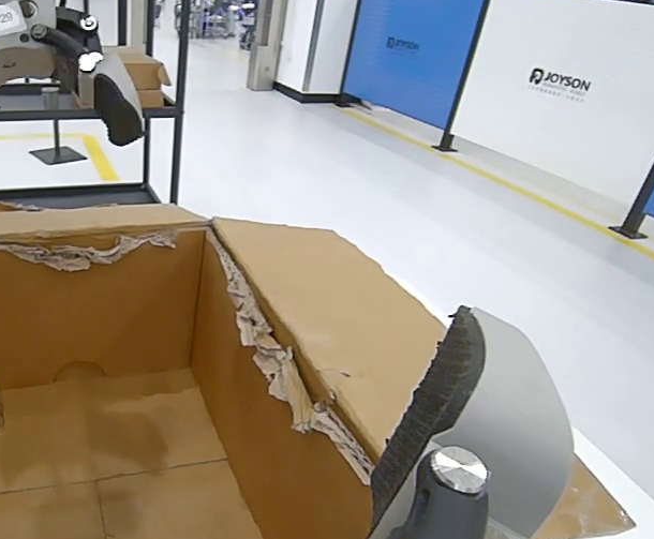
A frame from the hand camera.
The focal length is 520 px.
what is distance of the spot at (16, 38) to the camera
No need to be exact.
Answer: roughly 27 cm
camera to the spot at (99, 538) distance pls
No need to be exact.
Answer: roughly 32 cm
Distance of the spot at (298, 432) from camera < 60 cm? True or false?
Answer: true
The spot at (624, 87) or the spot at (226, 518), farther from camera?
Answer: the spot at (624, 87)
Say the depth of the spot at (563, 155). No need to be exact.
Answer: roughly 331 cm
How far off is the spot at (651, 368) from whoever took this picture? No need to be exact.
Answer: roughly 192 cm
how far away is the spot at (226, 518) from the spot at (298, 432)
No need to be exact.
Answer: roughly 12 cm
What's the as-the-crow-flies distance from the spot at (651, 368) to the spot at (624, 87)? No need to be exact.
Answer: roughly 169 cm
